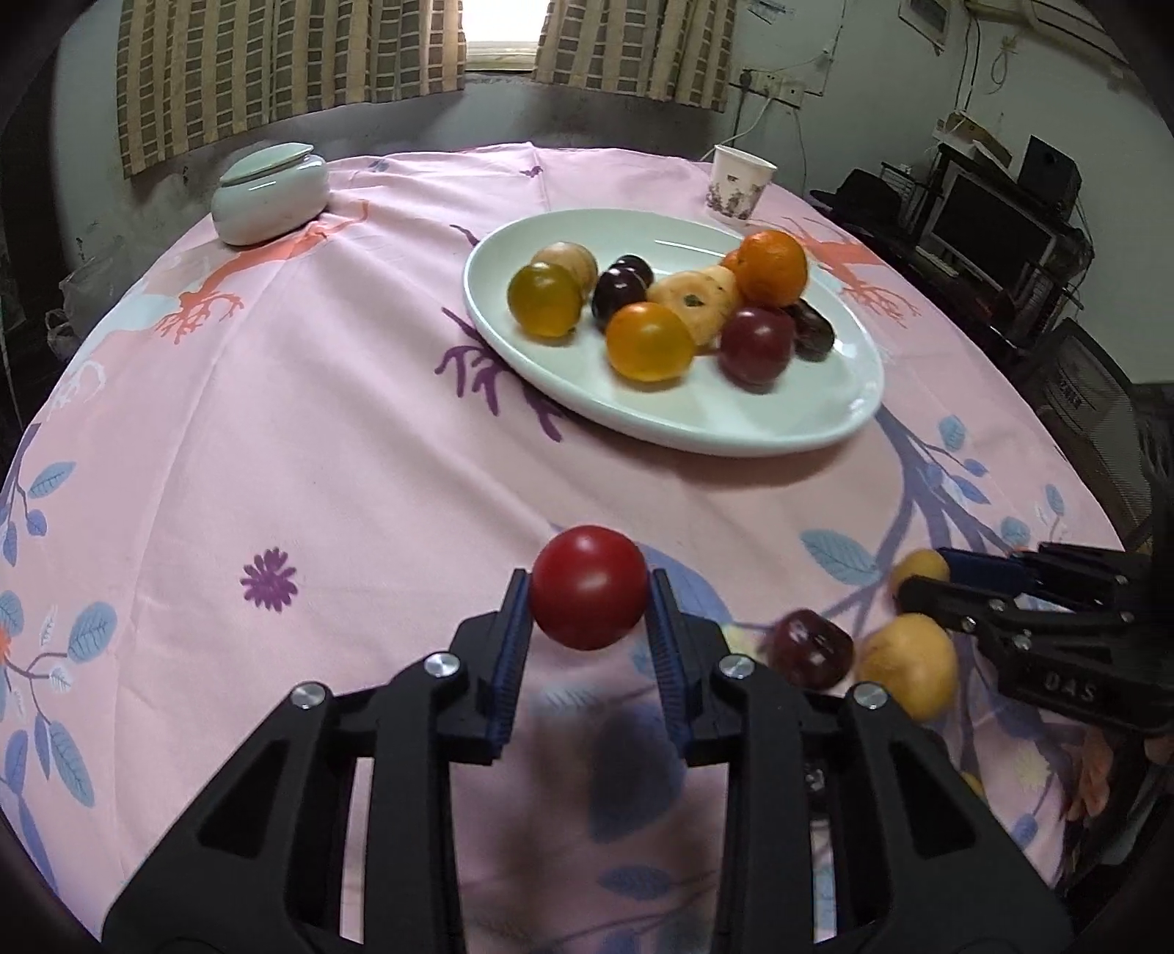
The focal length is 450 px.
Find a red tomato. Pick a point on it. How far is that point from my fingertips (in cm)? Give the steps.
Where the fingertips would meet: at (586, 583), depth ≈ 13.1 cm
Red tomato: at (588, 577), depth ≈ 10.5 cm
Ahead = object depth - fingertip depth = 10.5 - 13.1 = -2.6 cm
Right of the fingertips ≈ 0.1 cm
Down from the fingertips ≈ -0.8 cm
Total distance = √(ahead² + right² + down²) = √((-2.6)² + 0.1² + (-0.8)²) = 2.7 cm
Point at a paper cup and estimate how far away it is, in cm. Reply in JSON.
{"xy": [739, 177], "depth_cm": 38.8}
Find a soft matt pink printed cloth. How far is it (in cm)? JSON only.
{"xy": [283, 468], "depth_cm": 16.8}
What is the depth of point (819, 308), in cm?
28.4
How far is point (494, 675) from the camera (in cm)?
7.8
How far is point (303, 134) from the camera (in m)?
0.699
